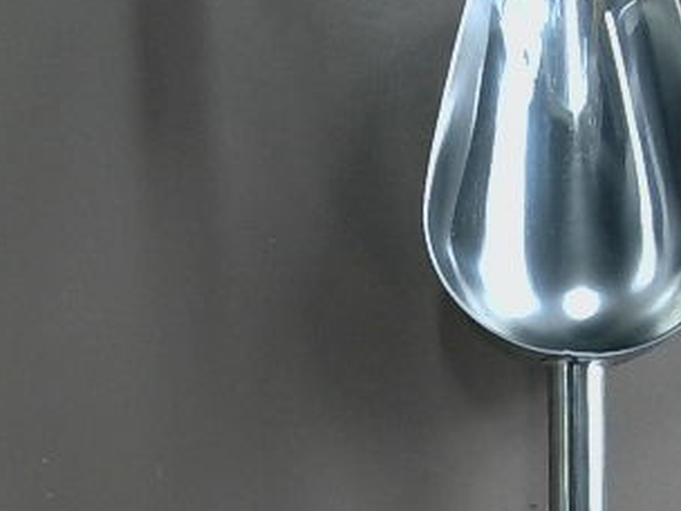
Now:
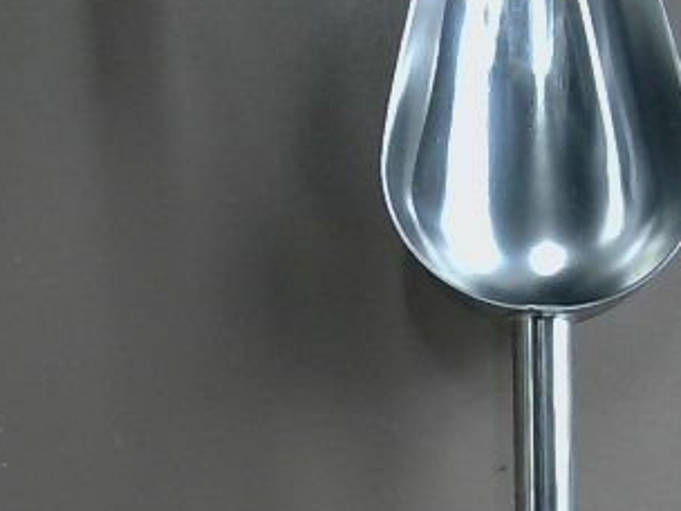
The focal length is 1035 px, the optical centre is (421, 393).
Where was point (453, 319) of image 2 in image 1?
[488, 357]
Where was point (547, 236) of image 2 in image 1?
[581, 280]
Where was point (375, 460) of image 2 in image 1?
[409, 495]
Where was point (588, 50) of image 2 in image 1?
[622, 99]
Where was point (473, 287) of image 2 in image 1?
[510, 332]
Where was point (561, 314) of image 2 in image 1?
[595, 360]
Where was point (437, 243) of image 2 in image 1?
[475, 287]
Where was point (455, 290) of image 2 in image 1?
[493, 334]
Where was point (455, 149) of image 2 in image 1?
[493, 195]
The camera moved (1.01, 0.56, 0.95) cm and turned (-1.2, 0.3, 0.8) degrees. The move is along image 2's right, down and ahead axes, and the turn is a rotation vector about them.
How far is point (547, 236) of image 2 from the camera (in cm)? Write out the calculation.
Match in image 1: (581, 280)
Lens distortion: small
Corrected for the turn = (581, 280) rotated by (1.2, -0.3, -0.8) degrees = (574, 256)
Shift in x = 574 - 547 = 27 px
Pixels from centre = 574 - 421 = 153 px
Depth = (focal length · move right - pixels from centre · move ahead) / shift = (1035 · 1.01 - 153 · 0.95) / 27 = (1045.35 - 145.35) / 27 = 900 / 27 = 33.3 cm
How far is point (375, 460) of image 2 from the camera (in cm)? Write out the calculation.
Match in image 1: (409, 495)
Lens distortion: small
Corrected for the turn = (409, 495) rotated by (1.2, -0.3, -0.8) degrees = (405, 473)
Shift in x = 405 - 375 = 30 px
Pixels from centre = 405 - 421 = -16 px
Depth = (focal length · move right - pixels from centre · move ahead) / shift = (1035 · 1.01 - (-16) · 0.95) / 30 = (1045.35 - (-15.2)) / 30 = 1060.55 / 30 = 35.4 cm
